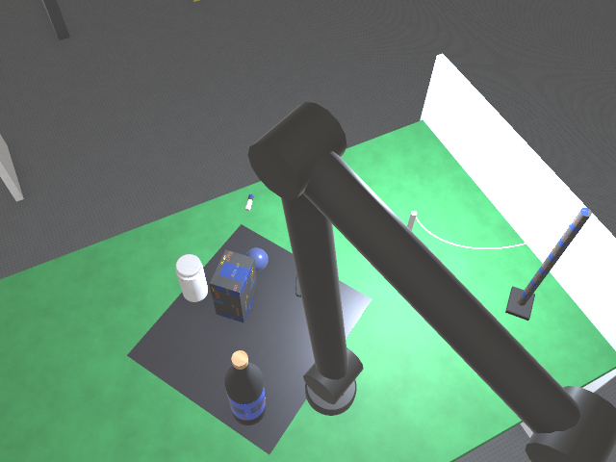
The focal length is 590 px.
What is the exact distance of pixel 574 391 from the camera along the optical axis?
777mm

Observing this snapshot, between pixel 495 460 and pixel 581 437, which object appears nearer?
pixel 581 437

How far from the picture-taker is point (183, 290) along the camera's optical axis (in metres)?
1.432

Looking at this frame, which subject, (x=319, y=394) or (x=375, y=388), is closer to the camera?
(x=319, y=394)

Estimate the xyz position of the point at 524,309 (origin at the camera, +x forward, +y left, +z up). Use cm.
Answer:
(147.2, -53.6, -19.5)

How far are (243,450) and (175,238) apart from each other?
23.00 inches

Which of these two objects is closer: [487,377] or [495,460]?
[487,377]

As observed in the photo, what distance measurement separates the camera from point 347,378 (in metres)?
1.230

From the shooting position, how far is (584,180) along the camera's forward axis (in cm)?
260.2

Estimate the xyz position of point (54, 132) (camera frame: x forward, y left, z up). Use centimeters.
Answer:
(267.4, 114.3, 44.5)

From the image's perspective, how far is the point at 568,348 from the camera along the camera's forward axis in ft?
4.703

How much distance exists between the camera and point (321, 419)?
132.4 cm

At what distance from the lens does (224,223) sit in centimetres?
160.8

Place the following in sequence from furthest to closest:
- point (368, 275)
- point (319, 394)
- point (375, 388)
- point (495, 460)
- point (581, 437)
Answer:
point (495, 460), point (368, 275), point (375, 388), point (319, 394), point (581, 437)

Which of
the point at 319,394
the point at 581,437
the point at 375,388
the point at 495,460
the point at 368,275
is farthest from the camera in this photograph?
the point at 495,460

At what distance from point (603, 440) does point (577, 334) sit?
0.780m

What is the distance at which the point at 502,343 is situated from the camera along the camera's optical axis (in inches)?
29.28

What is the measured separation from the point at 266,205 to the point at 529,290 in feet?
2.353

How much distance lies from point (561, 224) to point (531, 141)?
140.5 centimetres

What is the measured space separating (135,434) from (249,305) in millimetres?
386

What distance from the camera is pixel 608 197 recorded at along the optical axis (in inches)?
100.50

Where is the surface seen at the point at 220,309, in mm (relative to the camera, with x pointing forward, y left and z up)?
(1423, 209, -188)

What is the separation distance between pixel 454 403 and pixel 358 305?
1.054 ft
